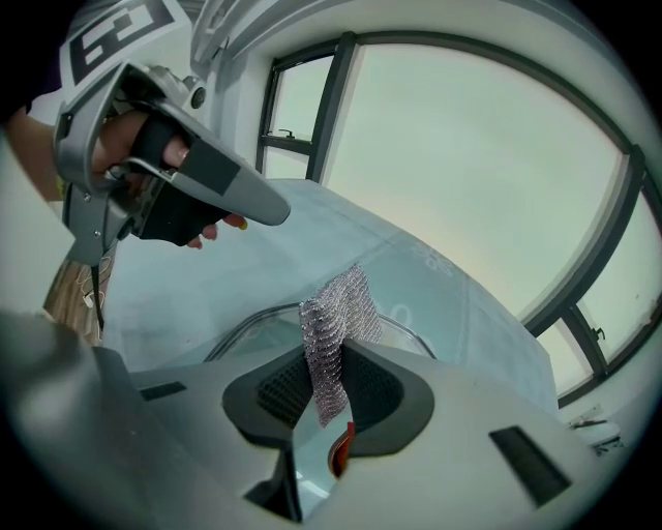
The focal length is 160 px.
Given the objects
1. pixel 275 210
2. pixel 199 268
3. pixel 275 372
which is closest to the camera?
pixel 275 372

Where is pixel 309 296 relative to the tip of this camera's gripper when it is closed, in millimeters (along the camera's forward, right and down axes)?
(116, -22, -4)

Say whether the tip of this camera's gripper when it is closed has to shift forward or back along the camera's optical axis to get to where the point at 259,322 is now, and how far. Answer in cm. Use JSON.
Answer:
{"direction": "forward", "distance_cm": 6.4}

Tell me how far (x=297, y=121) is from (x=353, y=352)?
1.612 meters

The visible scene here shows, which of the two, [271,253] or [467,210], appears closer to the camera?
[271,253]

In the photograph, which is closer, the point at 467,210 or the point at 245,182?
the point at 245,182

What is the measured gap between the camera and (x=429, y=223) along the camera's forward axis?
744mm

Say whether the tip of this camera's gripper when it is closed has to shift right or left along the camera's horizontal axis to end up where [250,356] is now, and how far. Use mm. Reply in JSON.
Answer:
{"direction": "left", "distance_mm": 36}

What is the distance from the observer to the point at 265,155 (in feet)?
4.831

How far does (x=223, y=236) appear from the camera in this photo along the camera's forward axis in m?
0.271

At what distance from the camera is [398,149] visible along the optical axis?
702 mm

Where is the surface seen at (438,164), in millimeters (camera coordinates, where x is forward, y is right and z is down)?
(604, 533, -487)

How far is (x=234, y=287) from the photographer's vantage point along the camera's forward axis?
0.198 m

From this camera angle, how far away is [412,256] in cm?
40.7

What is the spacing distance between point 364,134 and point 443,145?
0.464 meters

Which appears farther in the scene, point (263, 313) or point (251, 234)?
point (251, 234)

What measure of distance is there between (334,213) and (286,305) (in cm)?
36.6

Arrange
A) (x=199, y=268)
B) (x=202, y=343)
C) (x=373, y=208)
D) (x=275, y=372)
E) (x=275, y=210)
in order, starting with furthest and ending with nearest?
1. (x=373, y=208)
2. (x=199, y=268)
3. (x=202, y=343)
4. (x=275, y=210)
5. (x=275, y=372)

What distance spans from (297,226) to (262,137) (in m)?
1.700

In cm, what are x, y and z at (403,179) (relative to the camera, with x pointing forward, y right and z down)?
(75.3, 40.6, -45.7)

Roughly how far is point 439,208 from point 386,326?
0.767 meters

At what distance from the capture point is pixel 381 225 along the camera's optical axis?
0.522m

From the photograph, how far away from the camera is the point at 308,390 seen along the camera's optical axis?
0.287ft

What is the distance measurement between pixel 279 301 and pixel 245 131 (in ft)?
6.137

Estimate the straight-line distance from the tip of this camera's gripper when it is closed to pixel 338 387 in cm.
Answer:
4.1

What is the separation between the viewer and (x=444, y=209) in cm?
66.9

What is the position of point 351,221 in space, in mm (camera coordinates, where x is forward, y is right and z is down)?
(475, 66, -130)
